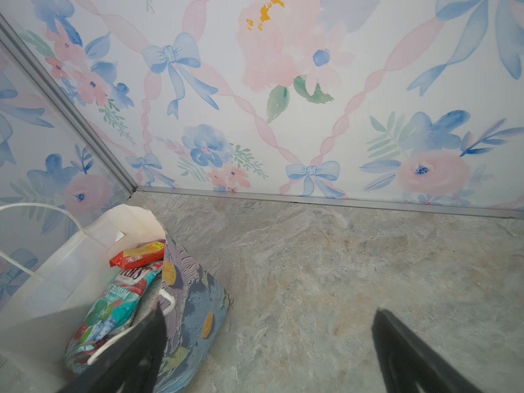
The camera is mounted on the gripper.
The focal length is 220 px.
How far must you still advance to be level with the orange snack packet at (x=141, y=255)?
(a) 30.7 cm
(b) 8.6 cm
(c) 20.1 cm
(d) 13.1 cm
c
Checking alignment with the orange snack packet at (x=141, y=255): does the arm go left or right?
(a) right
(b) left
b
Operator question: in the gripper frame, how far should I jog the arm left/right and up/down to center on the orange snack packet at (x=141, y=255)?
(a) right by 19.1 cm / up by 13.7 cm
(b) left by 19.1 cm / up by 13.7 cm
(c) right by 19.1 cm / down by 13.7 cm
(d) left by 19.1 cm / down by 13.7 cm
d
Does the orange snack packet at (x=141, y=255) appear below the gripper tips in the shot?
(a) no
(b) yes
a
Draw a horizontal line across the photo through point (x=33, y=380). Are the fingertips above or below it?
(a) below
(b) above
b
